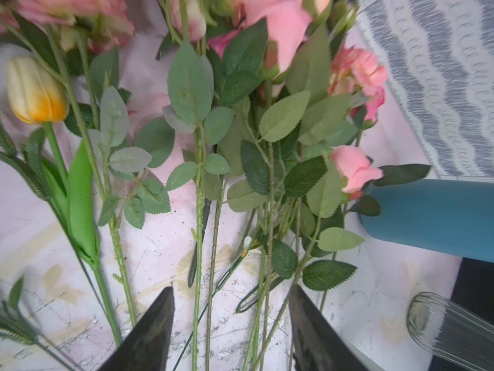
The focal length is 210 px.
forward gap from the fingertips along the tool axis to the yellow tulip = 9 cm
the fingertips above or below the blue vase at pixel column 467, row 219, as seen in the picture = below
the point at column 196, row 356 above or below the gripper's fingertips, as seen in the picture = below
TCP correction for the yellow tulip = left: 14 cm, then up: 7 cm
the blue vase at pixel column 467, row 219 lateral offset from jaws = right: 26 cm
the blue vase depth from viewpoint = 23 cm
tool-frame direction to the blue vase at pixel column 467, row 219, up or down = down
